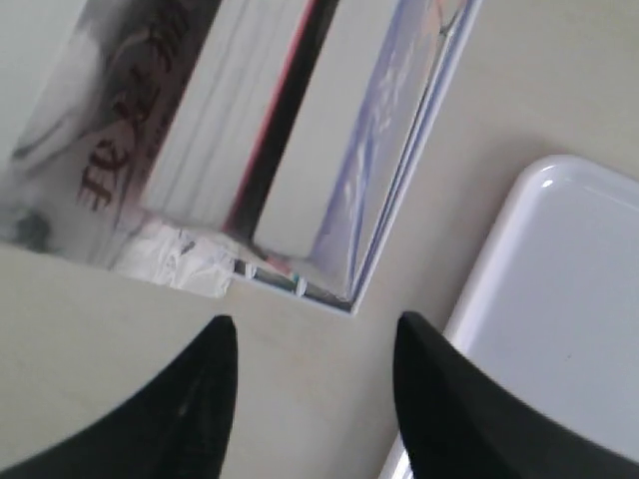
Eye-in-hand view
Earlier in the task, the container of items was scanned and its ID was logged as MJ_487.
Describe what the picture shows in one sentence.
Two dark gripper fingers are above a pale surface, with a container of upright, box-like items and a grey printed wrapper at the upper left and a pale, shallow tray at the right.

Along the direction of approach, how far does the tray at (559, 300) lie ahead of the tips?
Approximately 14.4 centimetres.

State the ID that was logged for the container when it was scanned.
The container's logged ID was MJ_487.

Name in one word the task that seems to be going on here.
Picking

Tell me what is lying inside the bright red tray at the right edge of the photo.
The tray at the right is white, not red, and the part in view looks empty.

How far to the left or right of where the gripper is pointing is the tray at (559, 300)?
13.8 centimetres right, roughly.

